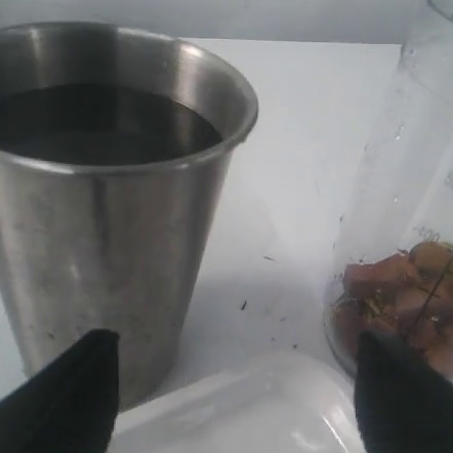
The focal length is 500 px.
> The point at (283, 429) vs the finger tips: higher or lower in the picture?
lower
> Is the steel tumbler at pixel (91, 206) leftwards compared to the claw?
yes
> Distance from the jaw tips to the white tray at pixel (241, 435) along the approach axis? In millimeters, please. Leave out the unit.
53
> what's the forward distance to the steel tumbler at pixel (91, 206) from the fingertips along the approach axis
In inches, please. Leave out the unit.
0.5
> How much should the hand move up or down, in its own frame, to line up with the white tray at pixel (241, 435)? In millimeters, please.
72 down
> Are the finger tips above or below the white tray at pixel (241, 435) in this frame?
above
